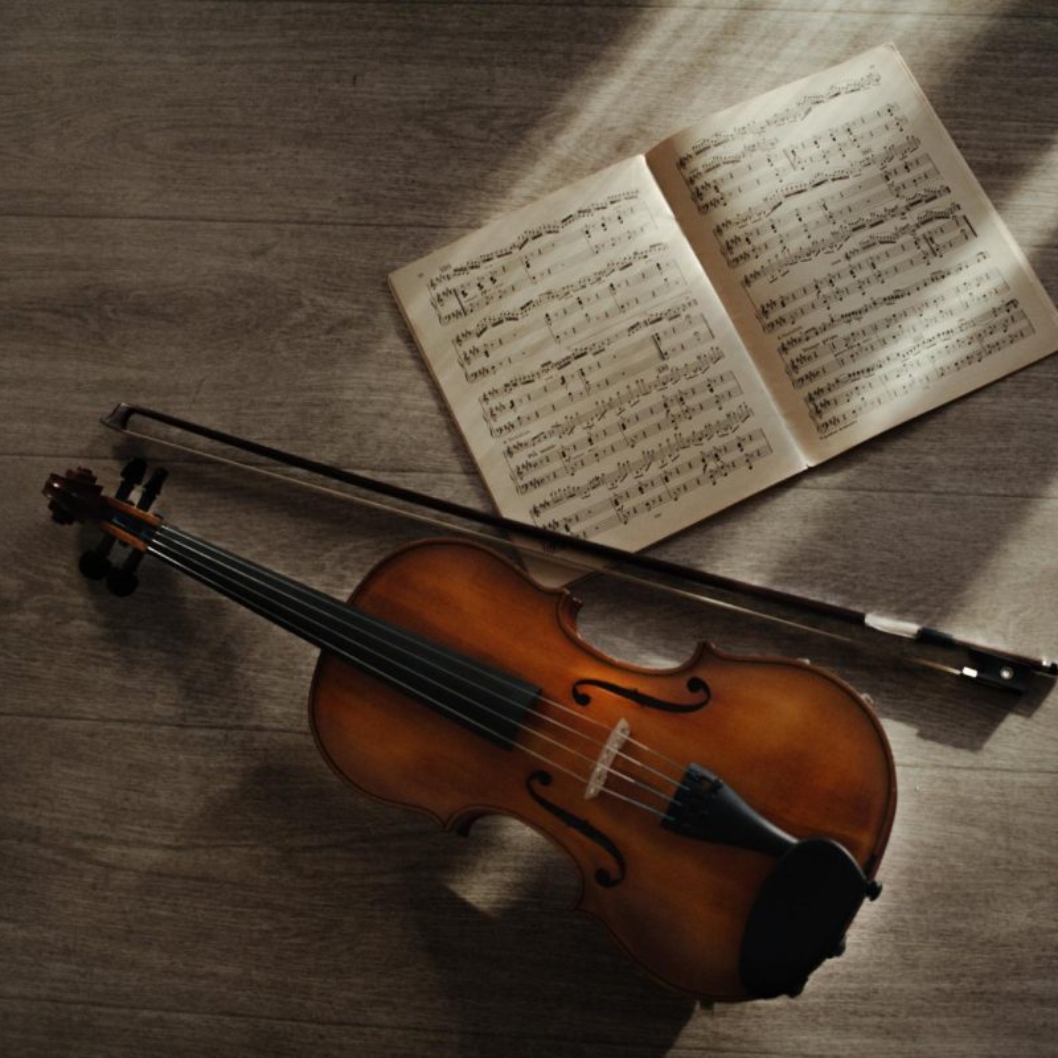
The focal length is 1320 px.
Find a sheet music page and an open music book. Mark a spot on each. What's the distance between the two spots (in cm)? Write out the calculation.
Sheet music page: at (853, 251), depth ≈ 106.4 cm
Open music book: at (726, 308), depth ≈ 106.3 cm
Difference across the image ≈ 11.2 cm
Depth difference = 106.4 − 106.3 = 0.1 cm
Straight-line distance = √(difference across the image² + depth difference²) = √(11.2² + 0.1²) = 11.2 cm
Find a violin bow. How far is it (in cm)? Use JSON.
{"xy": [618, 562], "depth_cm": 102.3}
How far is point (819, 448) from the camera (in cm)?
104.2
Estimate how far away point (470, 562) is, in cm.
94.9
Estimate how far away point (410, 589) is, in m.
0.947
